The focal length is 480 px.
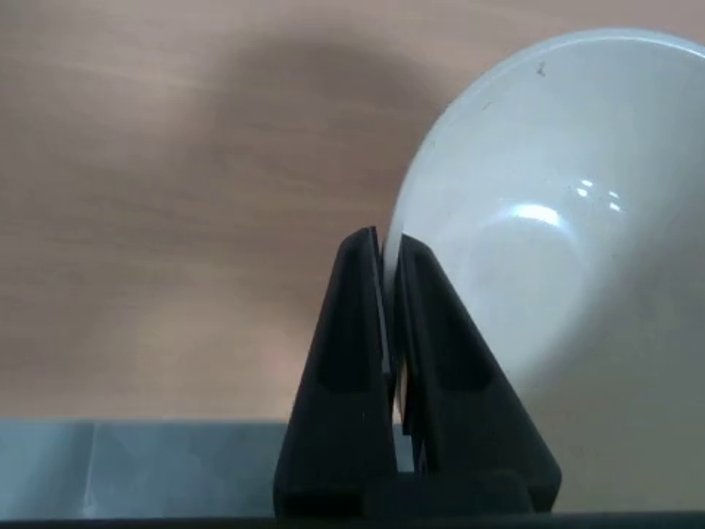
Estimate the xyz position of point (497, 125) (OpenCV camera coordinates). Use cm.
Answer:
(4.4, -4.3, 14.7)

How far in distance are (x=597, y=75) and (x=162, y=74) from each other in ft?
0.508

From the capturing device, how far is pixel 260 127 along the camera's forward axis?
0.193 m

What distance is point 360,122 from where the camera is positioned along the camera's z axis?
206 millimetres

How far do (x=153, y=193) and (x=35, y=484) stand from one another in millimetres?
656

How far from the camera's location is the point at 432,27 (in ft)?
0.767

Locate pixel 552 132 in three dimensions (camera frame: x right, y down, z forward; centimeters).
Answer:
(6.5, -4.3, 15.6)

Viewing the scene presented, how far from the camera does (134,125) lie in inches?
7.02

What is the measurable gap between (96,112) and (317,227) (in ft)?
0.302

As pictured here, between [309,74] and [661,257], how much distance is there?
15.8 cm

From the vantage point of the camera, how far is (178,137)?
182mm

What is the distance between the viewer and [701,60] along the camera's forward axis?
132 millimetres

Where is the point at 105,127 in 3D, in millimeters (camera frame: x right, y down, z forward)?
(-91, -51, 175)

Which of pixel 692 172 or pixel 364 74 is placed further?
pixel 364 74

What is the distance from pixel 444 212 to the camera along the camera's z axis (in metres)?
0.158

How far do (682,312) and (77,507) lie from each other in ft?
3.059

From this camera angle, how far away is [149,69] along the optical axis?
0.610ft

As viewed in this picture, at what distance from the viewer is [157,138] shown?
179 millimetres

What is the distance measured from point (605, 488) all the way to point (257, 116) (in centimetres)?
18.5
